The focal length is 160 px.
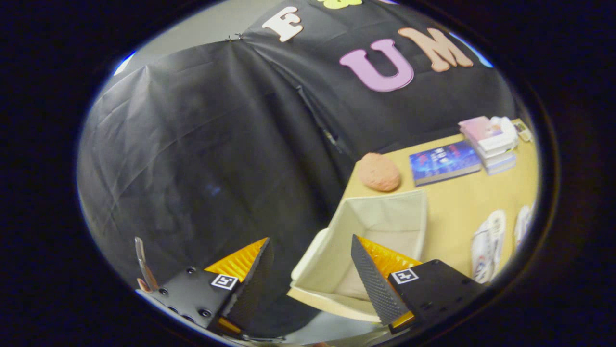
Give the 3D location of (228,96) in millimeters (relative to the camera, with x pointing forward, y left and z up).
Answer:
(526, 360, 415)

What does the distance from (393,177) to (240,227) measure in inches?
22.79

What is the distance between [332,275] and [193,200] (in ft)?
1.692

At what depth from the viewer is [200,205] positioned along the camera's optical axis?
45.2 centimetres

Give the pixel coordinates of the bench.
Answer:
[462,202]

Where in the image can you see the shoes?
[491, 246]

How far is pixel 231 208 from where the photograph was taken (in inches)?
20.07

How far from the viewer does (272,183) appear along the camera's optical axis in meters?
0.612

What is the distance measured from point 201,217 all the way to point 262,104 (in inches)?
23.23

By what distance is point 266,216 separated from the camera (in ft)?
1.898

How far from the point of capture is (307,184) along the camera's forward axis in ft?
2.452

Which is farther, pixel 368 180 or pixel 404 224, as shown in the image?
pixel 368 180

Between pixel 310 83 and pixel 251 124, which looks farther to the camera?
pixel 310 83

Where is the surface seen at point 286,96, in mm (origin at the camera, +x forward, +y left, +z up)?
(696, 131, 489)

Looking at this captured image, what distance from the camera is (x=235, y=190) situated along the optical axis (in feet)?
1.746

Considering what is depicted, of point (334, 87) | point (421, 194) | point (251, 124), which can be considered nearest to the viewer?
point (421, 194)

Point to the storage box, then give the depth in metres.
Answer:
(379, 221), 0.362 metres

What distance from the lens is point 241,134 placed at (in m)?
0.565

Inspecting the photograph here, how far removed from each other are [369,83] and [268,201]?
777mm

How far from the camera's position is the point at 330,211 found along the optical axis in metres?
0.871

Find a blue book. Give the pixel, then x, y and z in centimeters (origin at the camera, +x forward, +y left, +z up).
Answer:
[445,162], at (39.2, -45.7, 6.6)
